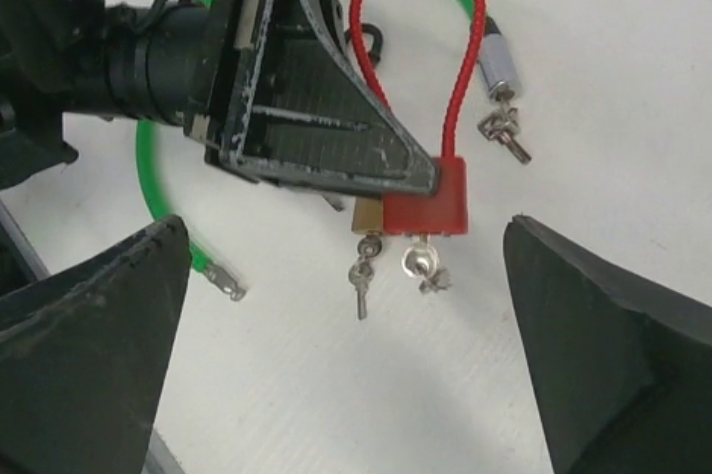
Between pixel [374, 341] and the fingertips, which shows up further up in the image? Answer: the fingertips
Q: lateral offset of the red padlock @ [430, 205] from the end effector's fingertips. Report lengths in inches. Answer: right 1.3
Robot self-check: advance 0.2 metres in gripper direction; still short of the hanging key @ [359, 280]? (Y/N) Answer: N
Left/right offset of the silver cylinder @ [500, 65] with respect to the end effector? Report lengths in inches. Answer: right 3.6
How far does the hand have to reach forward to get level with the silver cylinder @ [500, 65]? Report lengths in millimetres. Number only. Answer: 192
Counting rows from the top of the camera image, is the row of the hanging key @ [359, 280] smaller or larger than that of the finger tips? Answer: larger
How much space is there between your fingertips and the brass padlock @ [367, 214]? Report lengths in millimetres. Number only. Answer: 210
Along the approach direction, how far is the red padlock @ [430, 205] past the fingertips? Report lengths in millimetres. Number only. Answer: 54
